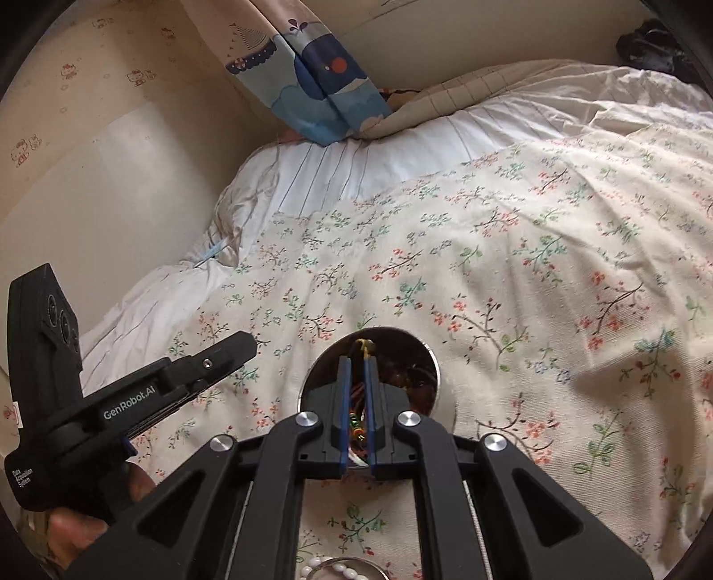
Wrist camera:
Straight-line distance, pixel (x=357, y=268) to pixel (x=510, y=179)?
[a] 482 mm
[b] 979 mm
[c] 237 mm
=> c
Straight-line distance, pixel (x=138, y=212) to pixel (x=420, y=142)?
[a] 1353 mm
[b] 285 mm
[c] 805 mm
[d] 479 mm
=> c
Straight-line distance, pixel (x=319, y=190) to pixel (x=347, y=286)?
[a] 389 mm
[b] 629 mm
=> a
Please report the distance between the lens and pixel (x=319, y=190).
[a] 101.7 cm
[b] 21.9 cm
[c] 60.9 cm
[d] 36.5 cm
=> c
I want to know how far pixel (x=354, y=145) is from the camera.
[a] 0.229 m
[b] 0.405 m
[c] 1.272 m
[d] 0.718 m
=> d
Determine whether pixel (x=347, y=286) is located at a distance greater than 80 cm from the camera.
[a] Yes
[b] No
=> b
